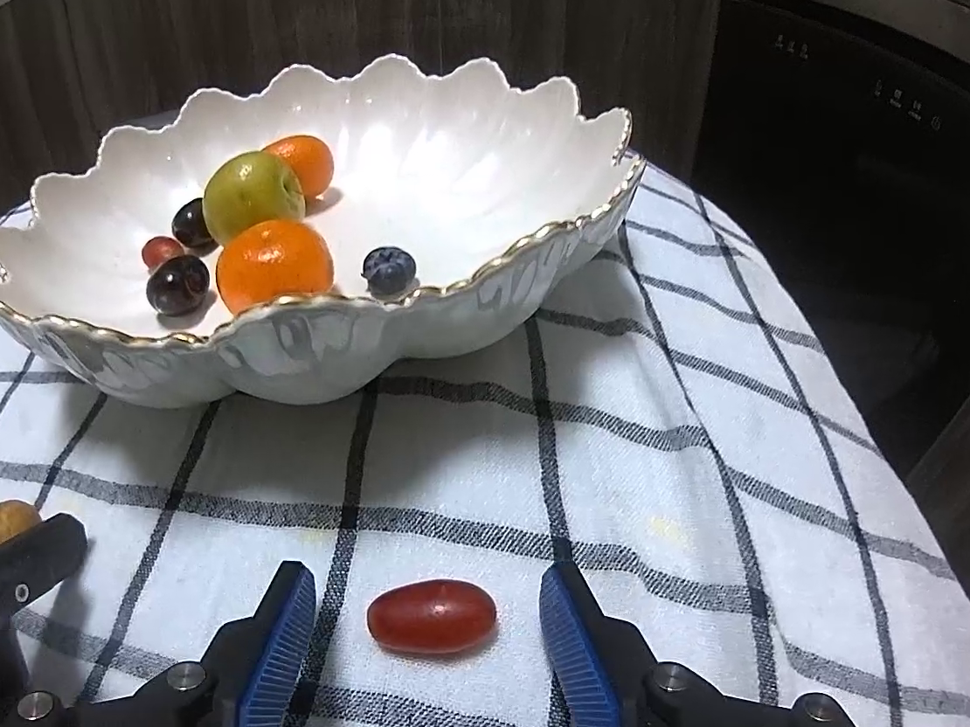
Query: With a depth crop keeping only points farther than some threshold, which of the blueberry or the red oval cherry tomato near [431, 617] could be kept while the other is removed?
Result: The blueberry.
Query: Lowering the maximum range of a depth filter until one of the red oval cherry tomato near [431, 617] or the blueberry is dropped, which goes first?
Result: The blueberry.
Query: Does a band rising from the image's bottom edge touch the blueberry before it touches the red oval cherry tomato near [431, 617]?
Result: No.
